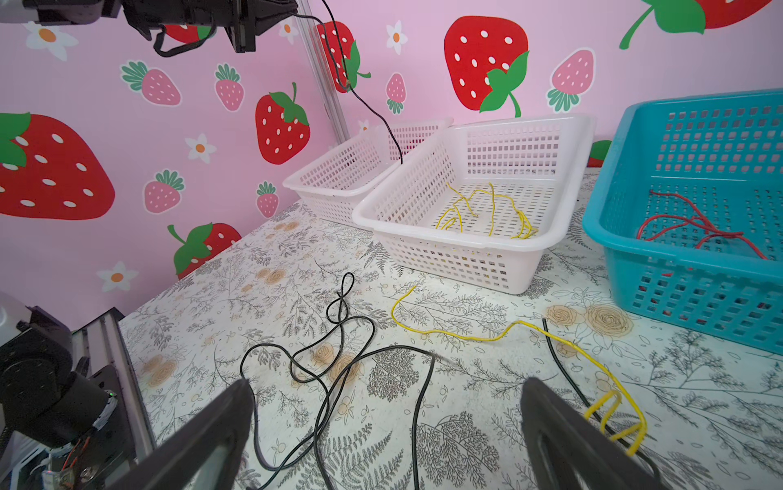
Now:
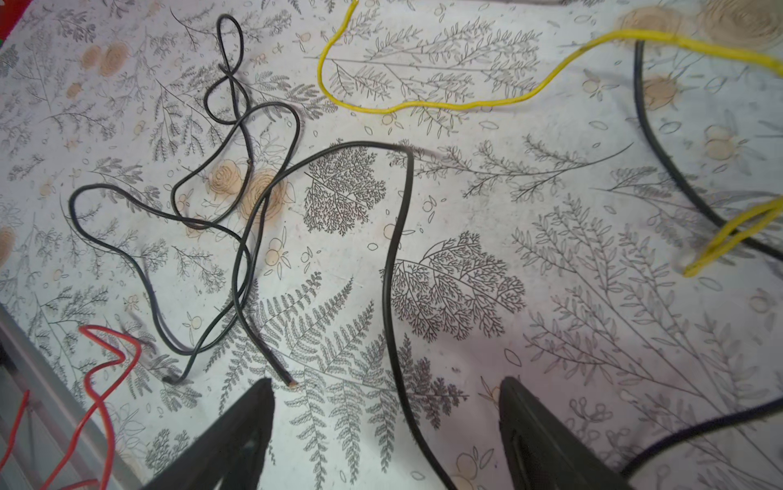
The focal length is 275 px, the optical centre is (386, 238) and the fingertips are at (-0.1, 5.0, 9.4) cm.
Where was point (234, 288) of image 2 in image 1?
[316, 424]
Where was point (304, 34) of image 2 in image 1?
[384, 284]
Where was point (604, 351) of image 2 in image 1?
out of view
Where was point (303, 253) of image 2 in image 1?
[362, 409]
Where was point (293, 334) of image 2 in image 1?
[346, 466]
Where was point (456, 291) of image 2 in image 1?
[456, 451]
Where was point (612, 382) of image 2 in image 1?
out of view
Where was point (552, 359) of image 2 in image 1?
out of view
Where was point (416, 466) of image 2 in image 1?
out of view
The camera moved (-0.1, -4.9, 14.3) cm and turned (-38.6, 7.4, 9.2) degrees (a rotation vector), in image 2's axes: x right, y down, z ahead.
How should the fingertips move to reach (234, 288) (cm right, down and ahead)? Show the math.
In image 1: (316, 424)
Lens distortion: small, but non-square pixels can throw off triangulation
Depth ≈ 17.0 cm
Right of the camera ≈ -9.4 cm
Down from the camera ≈ 2.9 cm
Offset = (right, down, depth) − fingertips = (-9.4, 2.9, 17.0) − (-0.1, 5.0, 9.4) = (-9.3, -2.1, 7.6) cm
Between the fingers? no
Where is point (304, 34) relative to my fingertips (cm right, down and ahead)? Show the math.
In image 1: (384, 284)
Lens distortion: small, but non-square pixels can throw off triangulation
Depth ≈ 22.0 cm
Right of the camera ≈ -6.6 cm
Down from the camera ≈ -15.3 cm
Offset = (right, down, depth) − fingertips = (-6.6, -15.3, 22.0) − (-0.1, 5.0, 9.4) = (-6.5, -20.3, 12.6) cm
Between the fingers? no
